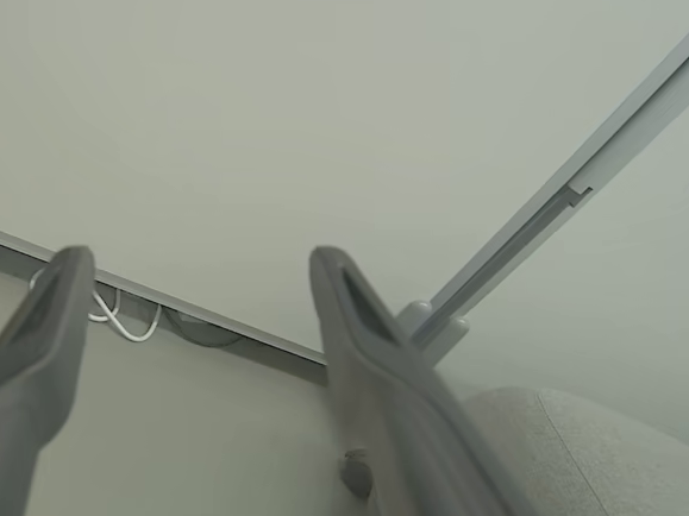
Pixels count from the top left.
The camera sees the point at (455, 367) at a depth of one thousand fifty-two millimetres.
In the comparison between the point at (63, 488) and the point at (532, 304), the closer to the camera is the point at (63, 488).
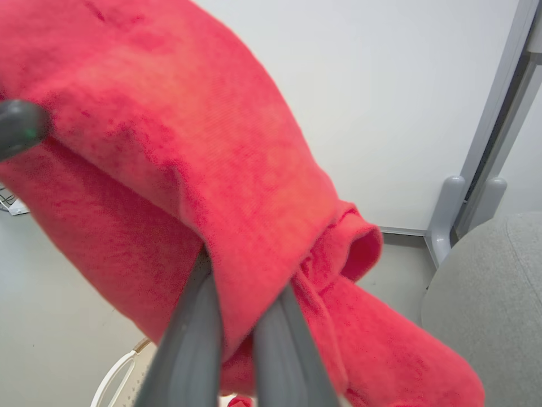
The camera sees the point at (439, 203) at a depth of six hundred eighty-five millimetres.
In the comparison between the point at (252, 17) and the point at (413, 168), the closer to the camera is the point at (252, 17).
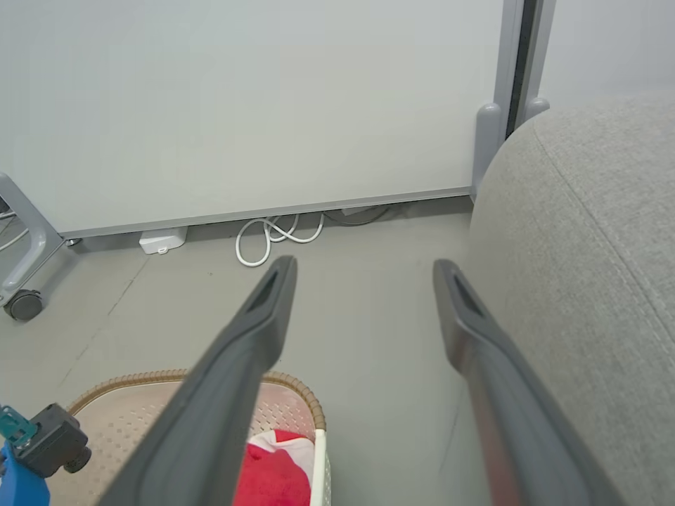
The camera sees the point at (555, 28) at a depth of four hundred seventy-one millimetres.
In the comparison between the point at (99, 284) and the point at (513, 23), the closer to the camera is the point at (513, 23).
